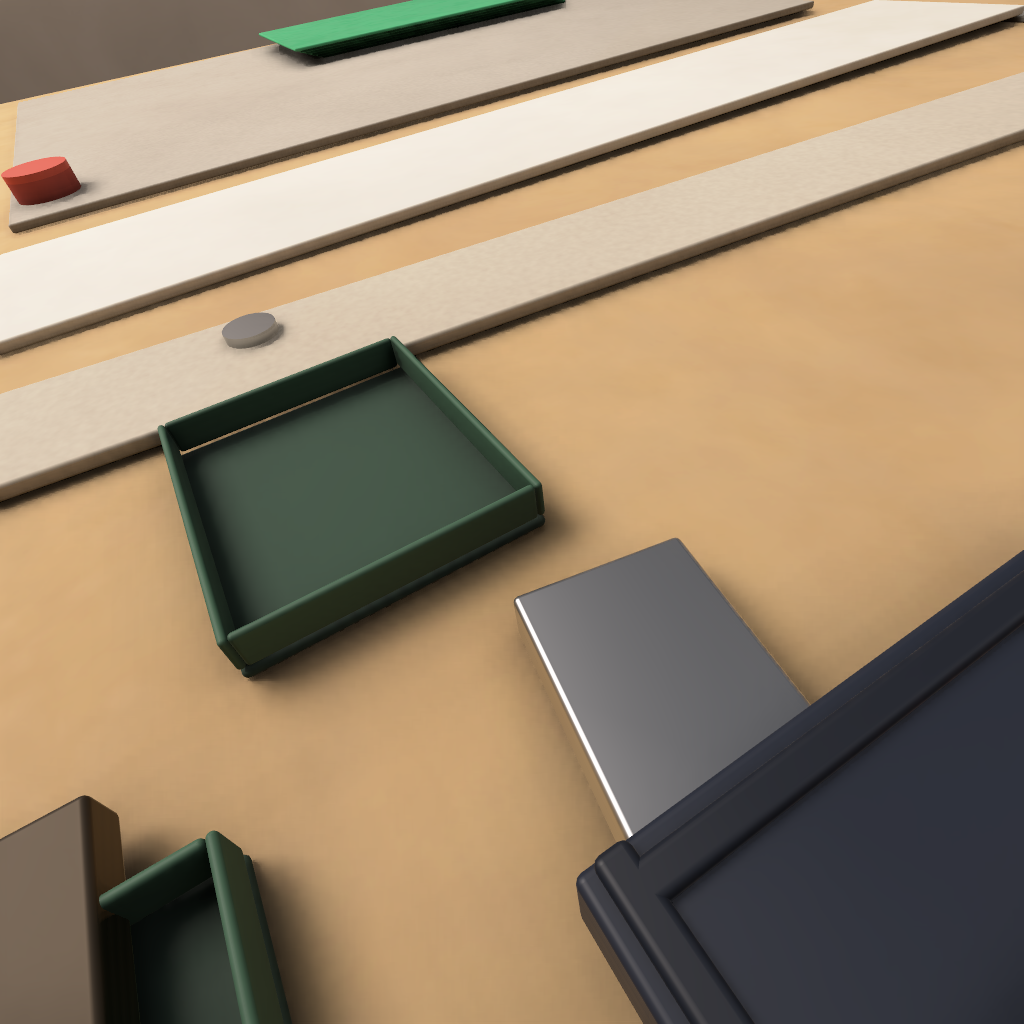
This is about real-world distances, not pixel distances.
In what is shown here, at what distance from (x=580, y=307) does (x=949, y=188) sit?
25.6 cm

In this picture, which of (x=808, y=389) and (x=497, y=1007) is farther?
(x=808, y=389)

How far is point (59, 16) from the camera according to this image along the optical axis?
1593mm

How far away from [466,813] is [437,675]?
4.1cm

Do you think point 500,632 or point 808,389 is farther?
point 808,389

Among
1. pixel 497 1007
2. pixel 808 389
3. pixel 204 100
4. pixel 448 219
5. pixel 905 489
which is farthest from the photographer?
pixel 204 100

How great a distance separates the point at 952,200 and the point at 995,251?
0.235ft

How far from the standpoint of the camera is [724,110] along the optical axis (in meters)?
0.53

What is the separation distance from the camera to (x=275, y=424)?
0.911 feet

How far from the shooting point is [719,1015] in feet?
0.30

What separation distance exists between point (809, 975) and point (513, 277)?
0.32 meters

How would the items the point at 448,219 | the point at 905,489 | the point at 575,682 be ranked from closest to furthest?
the point at 575,682 < the point at 905,489 < the point at 448,219

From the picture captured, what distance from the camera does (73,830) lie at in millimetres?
140

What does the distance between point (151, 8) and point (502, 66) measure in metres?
1.56

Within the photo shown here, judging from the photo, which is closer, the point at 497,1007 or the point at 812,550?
the point at 497,1007

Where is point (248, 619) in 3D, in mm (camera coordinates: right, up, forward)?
(-86, -35, 200)

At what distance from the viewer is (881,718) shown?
0.390ft

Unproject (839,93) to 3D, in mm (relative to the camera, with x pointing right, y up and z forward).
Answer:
(292, 373, 549)

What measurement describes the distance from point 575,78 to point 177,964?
84.5 centimetres

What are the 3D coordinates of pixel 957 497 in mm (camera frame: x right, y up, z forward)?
(150, 5, 207)

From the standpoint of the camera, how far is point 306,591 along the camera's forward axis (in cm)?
20.6

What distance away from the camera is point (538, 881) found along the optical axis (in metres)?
0.14

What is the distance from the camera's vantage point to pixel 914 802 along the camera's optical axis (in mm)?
110
